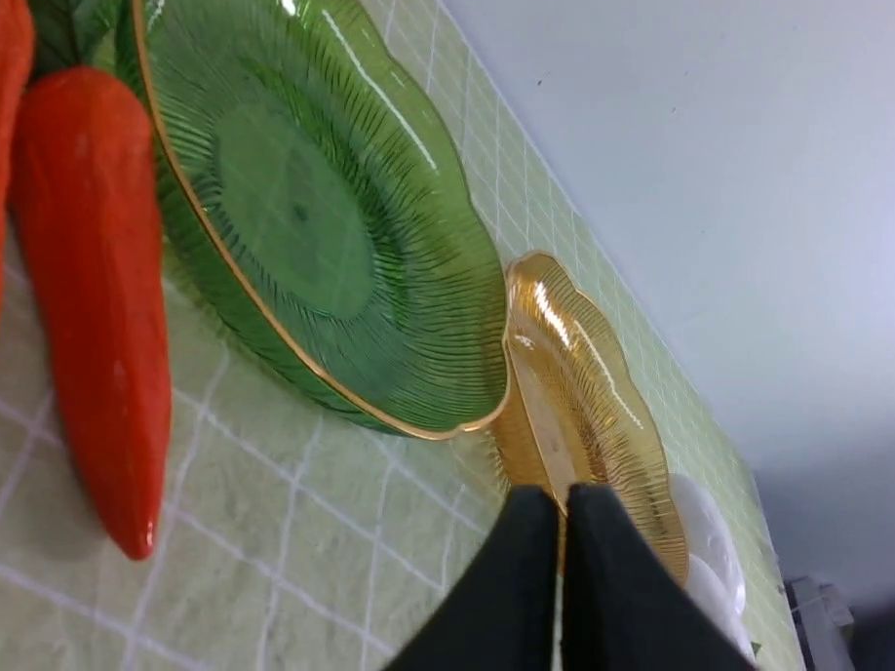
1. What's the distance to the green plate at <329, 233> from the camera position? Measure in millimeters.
421
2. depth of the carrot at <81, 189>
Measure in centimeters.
24.9
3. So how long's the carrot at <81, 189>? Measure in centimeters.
13.6
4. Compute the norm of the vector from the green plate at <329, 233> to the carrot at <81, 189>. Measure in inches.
6.8
